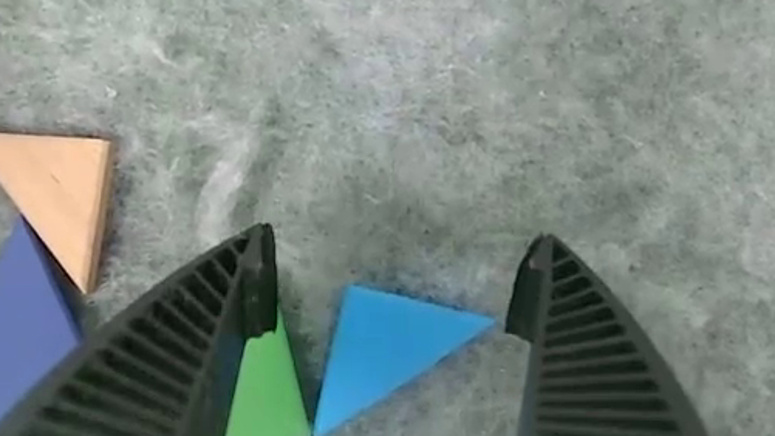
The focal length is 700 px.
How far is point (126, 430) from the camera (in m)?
0.084
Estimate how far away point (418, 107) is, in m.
0.186
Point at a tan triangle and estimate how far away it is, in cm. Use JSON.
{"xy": [54, 175], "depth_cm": 17.1}
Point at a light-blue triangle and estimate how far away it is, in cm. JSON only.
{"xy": [392, 337], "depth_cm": 16.5}
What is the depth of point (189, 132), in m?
0.181
